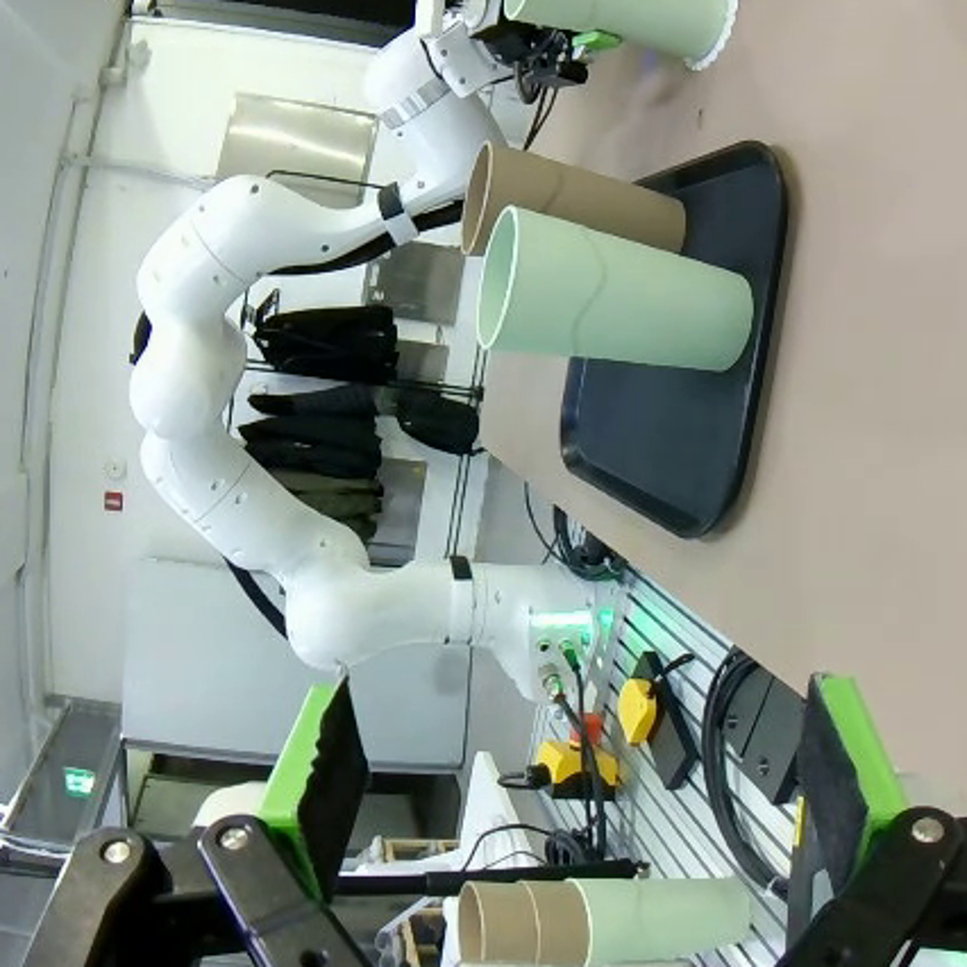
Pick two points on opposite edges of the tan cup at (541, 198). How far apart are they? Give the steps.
Real size ~ 15.9 cm
Endpoints: (466, 198), (673, 198)
Size in the image = 673 - 466 = 207 px
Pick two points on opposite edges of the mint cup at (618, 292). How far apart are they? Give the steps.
Real size ~ 7.1 cm
Endpoints: (605, 358), (628, 242)
Size in the image = sqrt((628 - 605)**2 + (358 - 242)**2) = 118 px
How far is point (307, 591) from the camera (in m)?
0.952
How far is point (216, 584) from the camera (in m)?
4.209
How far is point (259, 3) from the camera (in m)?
3.992
